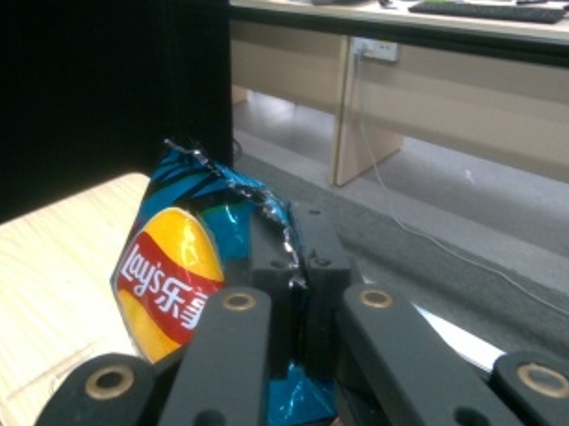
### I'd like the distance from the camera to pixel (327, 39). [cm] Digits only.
151.0

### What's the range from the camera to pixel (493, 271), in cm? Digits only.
143.3

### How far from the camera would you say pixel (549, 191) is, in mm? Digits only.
1860

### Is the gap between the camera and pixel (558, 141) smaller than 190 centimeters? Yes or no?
yes

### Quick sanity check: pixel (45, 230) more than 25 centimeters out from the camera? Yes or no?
yes

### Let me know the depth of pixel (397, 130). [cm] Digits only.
151.8

